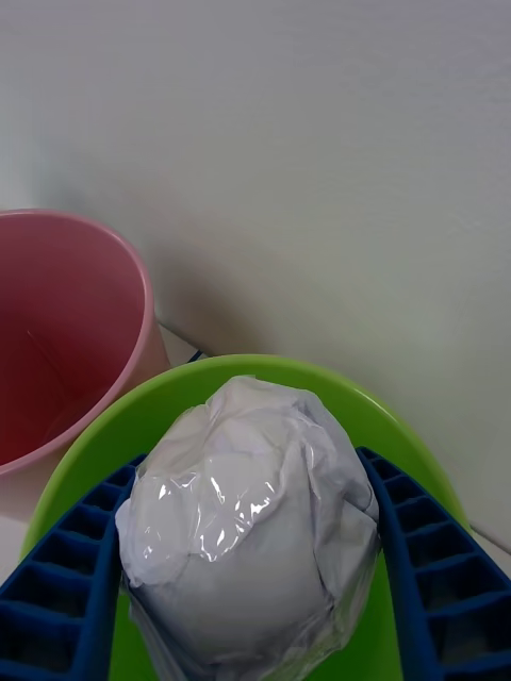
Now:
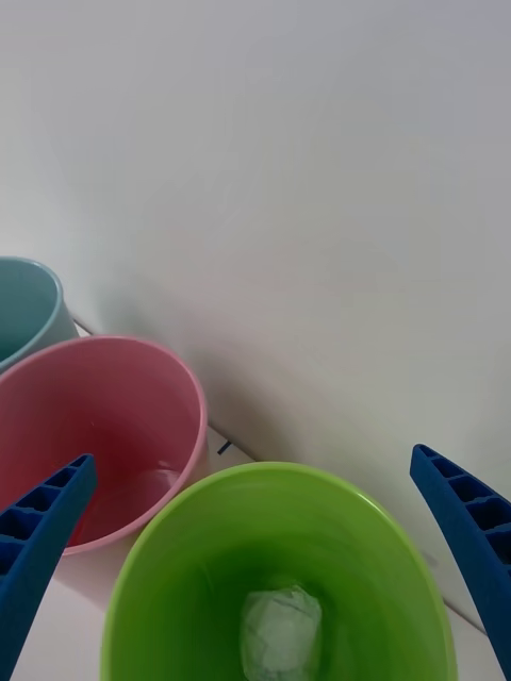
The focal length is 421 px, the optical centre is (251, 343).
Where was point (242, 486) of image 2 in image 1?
[203, 386]
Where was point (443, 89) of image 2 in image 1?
out of view
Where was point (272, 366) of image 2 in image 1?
[240, 248]
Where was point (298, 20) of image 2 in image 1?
out of view
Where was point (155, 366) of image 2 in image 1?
[89, 249]
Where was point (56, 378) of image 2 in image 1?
out of view
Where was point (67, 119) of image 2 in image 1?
out of view
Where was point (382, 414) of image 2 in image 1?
[378, 294]
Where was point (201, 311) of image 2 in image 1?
[149, 185]
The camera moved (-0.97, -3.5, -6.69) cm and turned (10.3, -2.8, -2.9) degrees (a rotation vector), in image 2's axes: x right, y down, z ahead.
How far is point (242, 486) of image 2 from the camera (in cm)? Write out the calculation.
Match in image 1: (203, 386)
Lens distortion: small
Without the rotation = (203, 386) rotated by (-10.3, 2.8, 2.9) degrees = (218, 462)
Parallax in x = 218 - 242 = -24 px
Pixels from centre = 218 - 251 = -33 px
Depth = (focal length × move right - pixels from centre × move ahead) / parallax = (421 × (-0.97) - (-33) × (-6.69)) / (-24) = (-408.37 - 220.77) / (-24) = -629.14 / (-24) = 26.2 cm
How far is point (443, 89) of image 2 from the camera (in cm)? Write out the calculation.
Match in image 1: out of view, so can't triangulate
Depth by eye ≈ 18.6 cm
